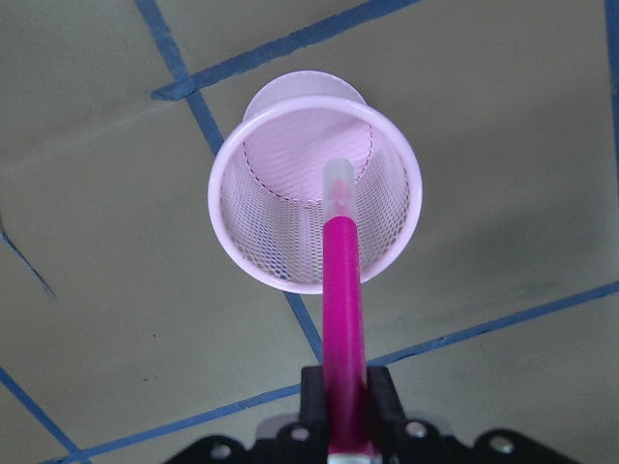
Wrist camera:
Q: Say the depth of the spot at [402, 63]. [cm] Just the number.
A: 25.7
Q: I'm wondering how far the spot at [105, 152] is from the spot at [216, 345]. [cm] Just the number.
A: 16.3
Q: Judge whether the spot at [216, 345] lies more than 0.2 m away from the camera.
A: Yep
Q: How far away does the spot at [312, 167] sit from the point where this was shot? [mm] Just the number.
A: 278
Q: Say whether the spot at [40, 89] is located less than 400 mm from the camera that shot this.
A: Yep
